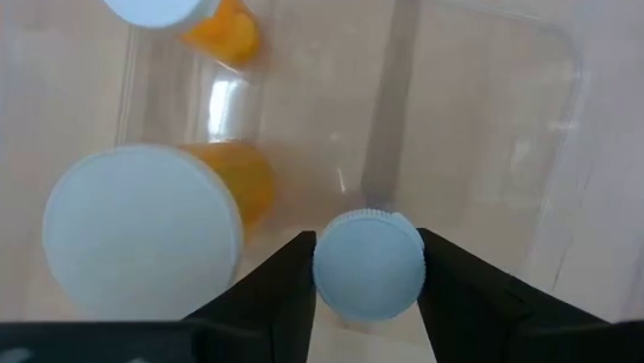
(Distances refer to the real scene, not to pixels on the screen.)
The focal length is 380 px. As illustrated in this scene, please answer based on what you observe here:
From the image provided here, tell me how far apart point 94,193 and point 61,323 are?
0.044 metres

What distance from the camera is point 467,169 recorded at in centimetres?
15.1

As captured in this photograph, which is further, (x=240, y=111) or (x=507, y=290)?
(x=240, y=111)

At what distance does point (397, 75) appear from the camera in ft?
0.481

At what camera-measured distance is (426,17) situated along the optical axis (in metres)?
0.143

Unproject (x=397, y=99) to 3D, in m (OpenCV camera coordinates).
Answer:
(0.030, -0.032, 0.148)

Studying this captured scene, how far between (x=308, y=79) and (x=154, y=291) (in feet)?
0.324

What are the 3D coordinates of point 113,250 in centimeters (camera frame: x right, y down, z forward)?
(-4.1, 1.4, 7.5)

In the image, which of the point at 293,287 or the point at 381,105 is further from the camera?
the point at 381,105

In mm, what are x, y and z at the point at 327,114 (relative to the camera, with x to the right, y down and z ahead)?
(2, -26, 150)

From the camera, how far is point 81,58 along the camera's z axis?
144 mm

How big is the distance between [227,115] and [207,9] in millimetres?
68

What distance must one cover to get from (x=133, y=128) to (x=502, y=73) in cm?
14.7

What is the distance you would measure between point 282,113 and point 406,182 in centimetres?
5.6

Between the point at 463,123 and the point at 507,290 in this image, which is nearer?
the point at 507,290

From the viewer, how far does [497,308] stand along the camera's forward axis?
0.199 ft

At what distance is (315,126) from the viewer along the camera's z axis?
0.494 feet

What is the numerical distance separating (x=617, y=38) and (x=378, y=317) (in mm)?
142

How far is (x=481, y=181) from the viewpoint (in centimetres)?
15.2

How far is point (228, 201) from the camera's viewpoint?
0.256 feet

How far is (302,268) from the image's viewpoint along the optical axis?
8.2 centimetres
